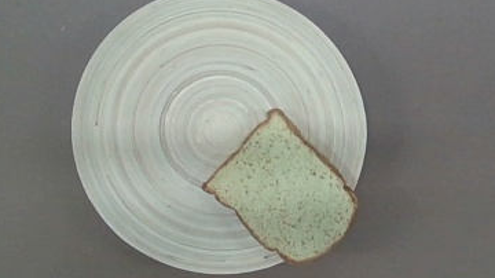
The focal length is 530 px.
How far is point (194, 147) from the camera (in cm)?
57.7
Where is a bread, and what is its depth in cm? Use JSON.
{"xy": [285, 190], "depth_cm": 55.2}
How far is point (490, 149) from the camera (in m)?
0.597
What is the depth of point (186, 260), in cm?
57.4
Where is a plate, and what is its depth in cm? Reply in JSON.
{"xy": [193, 69], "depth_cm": 55.7}
